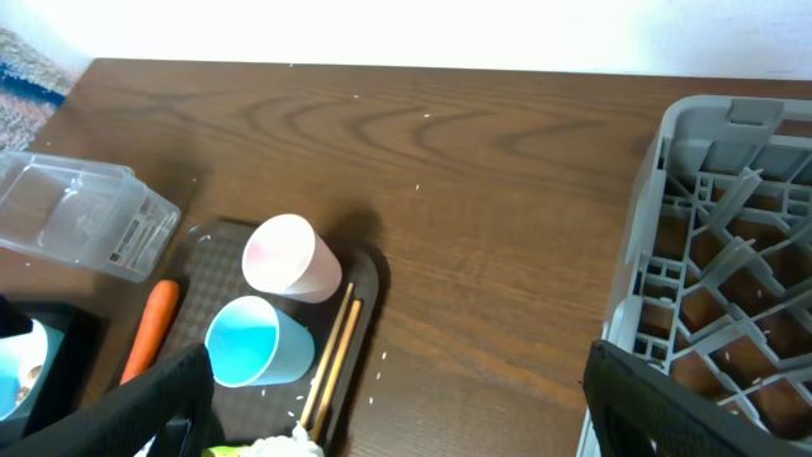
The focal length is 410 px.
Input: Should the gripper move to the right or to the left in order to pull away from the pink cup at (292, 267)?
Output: right
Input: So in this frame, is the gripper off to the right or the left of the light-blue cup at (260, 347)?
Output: right
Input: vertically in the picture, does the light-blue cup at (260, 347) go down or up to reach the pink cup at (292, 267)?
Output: up
